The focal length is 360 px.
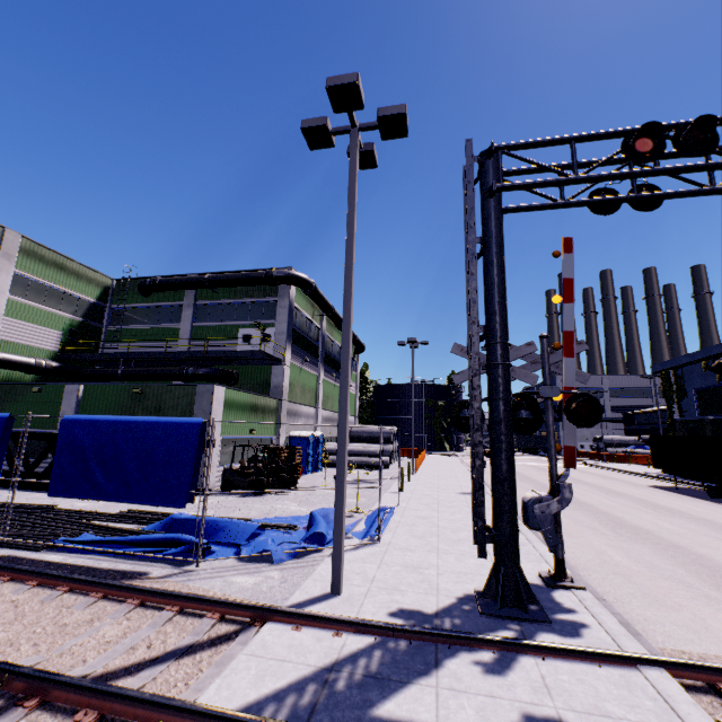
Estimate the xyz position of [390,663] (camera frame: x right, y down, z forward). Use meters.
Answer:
(0.38, 3.82, 4.55)

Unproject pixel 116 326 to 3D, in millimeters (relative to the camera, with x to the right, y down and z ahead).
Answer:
(-20138, -2837, 29766)

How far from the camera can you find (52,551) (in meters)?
8.60

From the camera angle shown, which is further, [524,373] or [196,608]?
[524,373]

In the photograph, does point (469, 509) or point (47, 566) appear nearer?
point (47, 566)

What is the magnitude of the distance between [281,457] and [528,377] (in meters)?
18.9

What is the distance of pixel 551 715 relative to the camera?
3.78 metres

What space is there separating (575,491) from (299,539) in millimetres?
19567

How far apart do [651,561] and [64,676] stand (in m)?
12.5

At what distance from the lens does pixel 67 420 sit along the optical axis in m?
9.05

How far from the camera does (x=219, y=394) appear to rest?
1803cm

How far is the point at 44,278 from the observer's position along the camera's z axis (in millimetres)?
25328

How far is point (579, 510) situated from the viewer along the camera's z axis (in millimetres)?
16188

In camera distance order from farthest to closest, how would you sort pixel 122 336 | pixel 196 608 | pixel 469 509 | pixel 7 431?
pixel 122 336 → pixel 469 509 → pixel 7 431 → pixel 196 608

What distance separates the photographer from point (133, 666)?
4.47m

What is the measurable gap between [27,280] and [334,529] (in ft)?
97.0

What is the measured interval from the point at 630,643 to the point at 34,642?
8.20m

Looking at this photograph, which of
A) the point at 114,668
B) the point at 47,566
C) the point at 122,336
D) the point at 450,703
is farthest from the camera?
the point at 122,336

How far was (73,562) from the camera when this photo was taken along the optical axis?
7945 millimetres

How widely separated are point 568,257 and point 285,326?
67.8ft

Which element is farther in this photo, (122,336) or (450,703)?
(122,336)

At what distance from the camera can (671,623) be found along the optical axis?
6340 millimetres

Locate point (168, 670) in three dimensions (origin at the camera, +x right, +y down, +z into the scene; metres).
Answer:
(-2.36, 3.80, 4.43)
